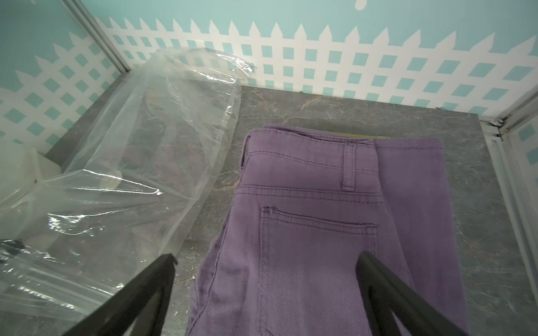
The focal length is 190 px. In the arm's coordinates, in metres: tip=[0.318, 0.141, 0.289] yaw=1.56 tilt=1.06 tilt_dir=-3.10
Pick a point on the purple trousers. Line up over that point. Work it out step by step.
Purple trousers: at (333, 196)
Spot straight below the gripper: (277, 284)
Gap right in the picture ~ 0.068 m
Gap up in the picture ~ 0.083 m
Picture right, in the arm's axes = (cos(yaw), sin(yaw)) = (cos(1.56), sin(1.56)) = (0.011, 1.000)
Picture up, in the arm's axes = (-sin(yaw), cos(yaw)) = (-1.000, 0.011)
Move = gap right * picture right + gap up * picture up = 0.068 * (0.011, 1.000) + 0.083 * (-1.000, 0.011) = (-0.082, 0.069) m
Goal = tip + move = (0.318, 0.141) + (-0.082, 0.069) = (0.236, 0.210) m
Distance to move = sqrt((-0.082)**2 + 0.069**2) = 0.107 m
Already lined up (within 0.02 m)? 0.107 >= 0.02, so no
